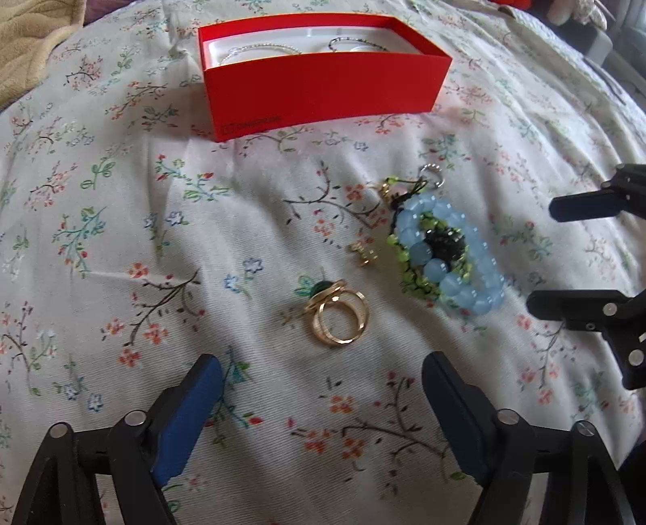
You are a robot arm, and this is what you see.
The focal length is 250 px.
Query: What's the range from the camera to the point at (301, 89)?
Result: ~0.166 metres
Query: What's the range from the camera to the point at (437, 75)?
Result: ~0.183 metres
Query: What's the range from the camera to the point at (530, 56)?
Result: ~0.316 metres
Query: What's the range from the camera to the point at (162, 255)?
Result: ~0.134 metres
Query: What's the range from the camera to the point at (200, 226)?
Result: ~0.142 metres
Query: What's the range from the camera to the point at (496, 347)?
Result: ~0.133 metres
